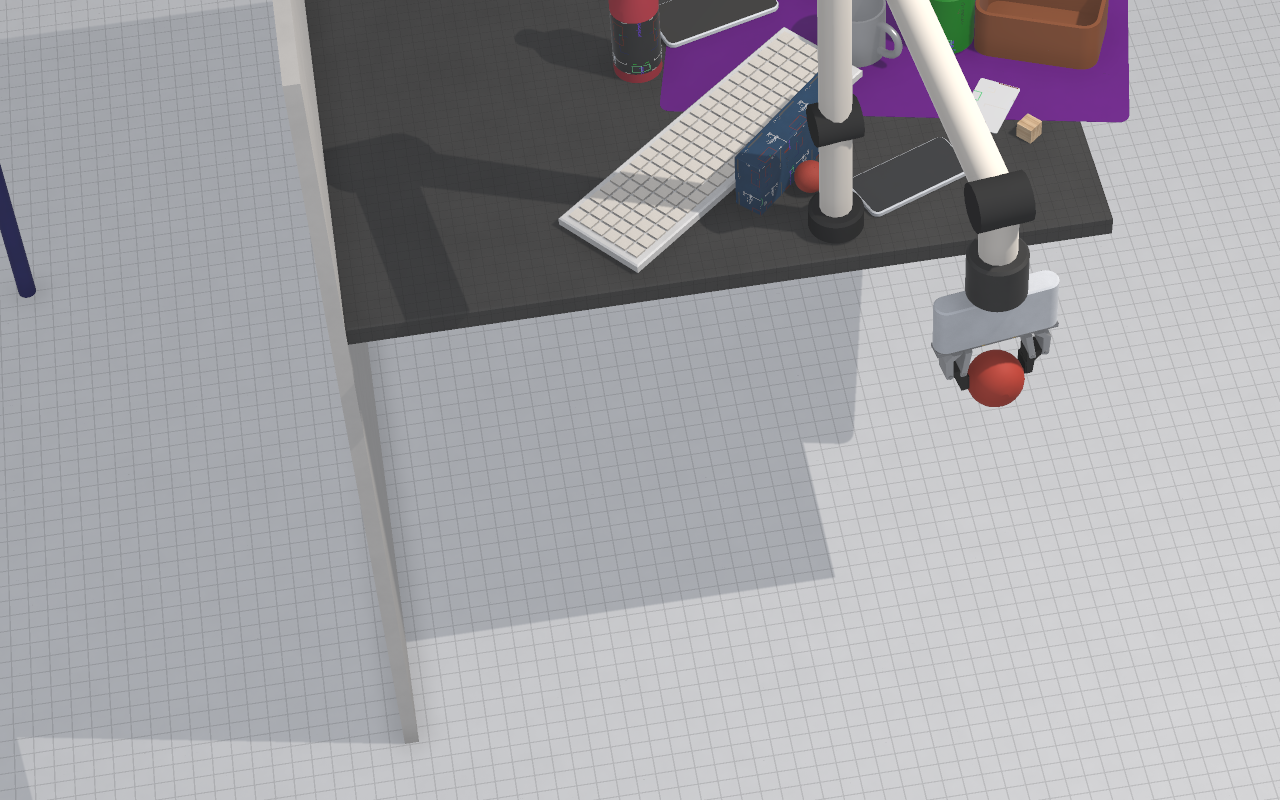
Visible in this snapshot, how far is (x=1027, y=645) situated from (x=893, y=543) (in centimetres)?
26.2

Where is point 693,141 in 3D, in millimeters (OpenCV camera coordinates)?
(67, -324, 4124)

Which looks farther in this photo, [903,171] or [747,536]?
[747,536]

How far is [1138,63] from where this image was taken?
5422 millimetres

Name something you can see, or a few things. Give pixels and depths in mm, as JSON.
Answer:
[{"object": "phone", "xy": [707, 17], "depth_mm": 4275}, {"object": "card", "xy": [994, 101], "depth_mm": 4161}]

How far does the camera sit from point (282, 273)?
17.112 ft

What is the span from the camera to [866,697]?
463.7cm

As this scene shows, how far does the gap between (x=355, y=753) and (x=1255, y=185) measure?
5.660 feet

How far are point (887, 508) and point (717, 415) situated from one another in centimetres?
31.2

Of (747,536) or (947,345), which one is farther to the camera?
(747,536)

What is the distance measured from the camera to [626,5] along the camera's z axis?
13.518 ft

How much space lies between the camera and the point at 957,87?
10.893ft

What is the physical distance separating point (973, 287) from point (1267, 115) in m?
2.15

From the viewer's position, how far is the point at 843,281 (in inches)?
202.56

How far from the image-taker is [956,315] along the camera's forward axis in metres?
3.33

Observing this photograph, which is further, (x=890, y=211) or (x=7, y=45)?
(x=7, y=45)

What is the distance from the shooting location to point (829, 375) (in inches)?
197.74

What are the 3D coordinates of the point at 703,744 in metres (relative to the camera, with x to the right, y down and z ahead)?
(0.089, 0.482, 4.600)
